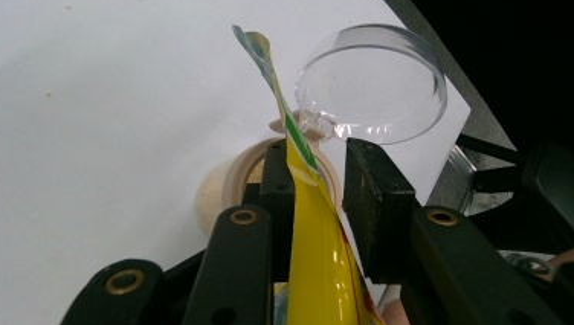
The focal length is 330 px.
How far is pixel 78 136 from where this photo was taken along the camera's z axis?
0.240 meters

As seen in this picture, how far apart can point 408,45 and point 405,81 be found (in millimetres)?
28

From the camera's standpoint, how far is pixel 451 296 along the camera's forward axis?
5.7 centimetres

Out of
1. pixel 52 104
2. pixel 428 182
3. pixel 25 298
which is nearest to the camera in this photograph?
pixel 25 298

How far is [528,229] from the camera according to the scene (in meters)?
0.397

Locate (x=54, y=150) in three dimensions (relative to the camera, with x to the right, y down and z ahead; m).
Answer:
(-0.164, -0.009, 0.232)

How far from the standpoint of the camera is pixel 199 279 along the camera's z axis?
0.057 meters

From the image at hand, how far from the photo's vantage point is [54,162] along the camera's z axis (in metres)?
0.231

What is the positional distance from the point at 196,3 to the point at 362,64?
19.4cm

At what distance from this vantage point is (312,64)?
0.558 ft

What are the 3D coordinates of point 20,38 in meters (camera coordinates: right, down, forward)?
(-0.188, -0.087, 0.233)

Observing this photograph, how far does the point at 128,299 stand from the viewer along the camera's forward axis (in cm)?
5.5

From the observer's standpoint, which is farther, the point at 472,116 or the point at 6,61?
the point at 472,116

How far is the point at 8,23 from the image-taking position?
0.759ft

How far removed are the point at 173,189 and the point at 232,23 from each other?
0.165 m

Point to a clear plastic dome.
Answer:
[377, 81]

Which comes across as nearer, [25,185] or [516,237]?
[25,185]

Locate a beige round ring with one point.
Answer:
[219,186]

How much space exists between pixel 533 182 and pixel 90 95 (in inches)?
17.03
